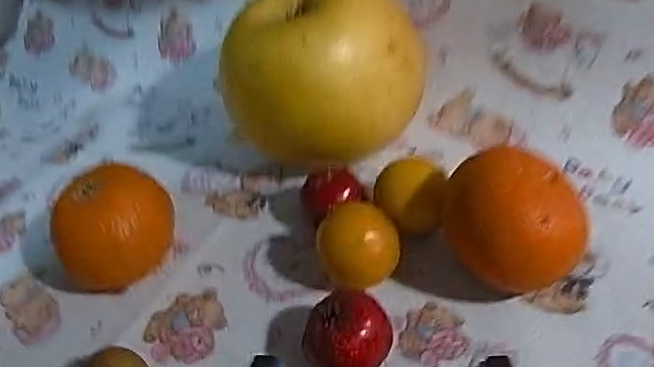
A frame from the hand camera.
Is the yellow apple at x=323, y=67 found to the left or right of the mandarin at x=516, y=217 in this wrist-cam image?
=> left
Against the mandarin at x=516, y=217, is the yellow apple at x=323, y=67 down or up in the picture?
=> up
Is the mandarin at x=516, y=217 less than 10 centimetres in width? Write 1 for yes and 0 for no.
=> 1
